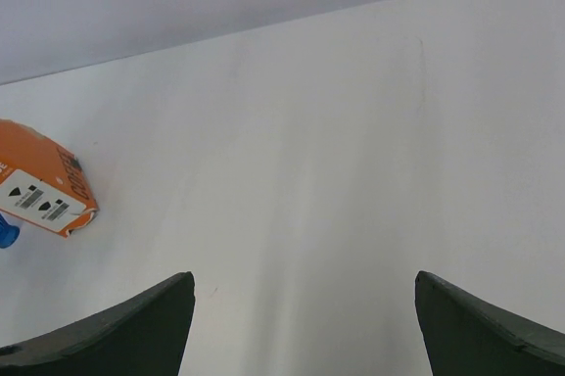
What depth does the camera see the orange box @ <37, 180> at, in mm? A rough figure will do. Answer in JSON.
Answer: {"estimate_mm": 388}
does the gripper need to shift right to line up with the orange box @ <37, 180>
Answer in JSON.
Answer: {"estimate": false}
